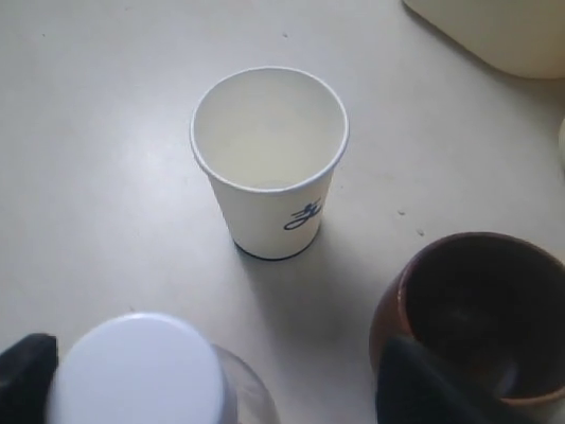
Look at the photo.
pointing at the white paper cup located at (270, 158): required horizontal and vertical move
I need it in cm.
right: 3.1 cm, up: 0.5 cm
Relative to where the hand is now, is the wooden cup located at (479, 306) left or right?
right
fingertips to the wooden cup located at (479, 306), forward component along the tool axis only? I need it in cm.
approx. 10.5 cm
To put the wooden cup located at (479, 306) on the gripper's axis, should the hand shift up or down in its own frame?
down
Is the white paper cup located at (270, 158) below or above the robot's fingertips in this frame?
above
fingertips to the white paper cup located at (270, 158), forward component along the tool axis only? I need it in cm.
approx. 20.4 cm
